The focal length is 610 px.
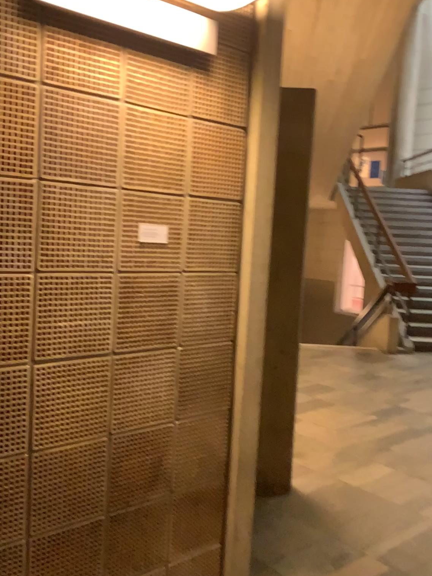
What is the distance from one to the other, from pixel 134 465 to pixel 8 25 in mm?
1331

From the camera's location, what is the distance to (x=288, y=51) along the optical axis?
4.77 m

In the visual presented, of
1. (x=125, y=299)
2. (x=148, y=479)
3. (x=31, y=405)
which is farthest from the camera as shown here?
(x=148, y=479)

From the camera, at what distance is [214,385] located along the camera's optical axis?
2.16 meters

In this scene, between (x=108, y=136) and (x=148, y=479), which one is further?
(x=148, y=479)

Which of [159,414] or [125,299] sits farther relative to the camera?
[159,414]

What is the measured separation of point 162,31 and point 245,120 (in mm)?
449

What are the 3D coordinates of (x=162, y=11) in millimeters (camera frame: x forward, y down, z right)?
(1785, -812, -156)

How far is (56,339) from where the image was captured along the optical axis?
1734 millimetres

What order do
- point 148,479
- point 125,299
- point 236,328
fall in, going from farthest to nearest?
point 236,328, point 148,479, point 125,299

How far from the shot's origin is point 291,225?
133 inches

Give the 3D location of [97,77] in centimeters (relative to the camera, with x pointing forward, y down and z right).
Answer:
(173, -60, -34)

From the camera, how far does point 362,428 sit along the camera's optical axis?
466cm

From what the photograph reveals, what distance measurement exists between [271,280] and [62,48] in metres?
1.85

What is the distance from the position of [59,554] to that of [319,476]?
2.23 metres

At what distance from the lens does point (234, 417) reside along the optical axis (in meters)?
2.22

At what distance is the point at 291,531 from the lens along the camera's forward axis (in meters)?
3.01

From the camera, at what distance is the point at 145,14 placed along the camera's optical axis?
68.9 inches

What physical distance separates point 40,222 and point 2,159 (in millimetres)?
188

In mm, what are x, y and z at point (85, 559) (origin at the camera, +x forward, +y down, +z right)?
(1879, 835, -400)

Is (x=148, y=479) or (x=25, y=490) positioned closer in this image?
(x=25, y=490)

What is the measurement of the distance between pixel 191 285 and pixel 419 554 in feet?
6.02

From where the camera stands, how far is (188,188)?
6.52 feet
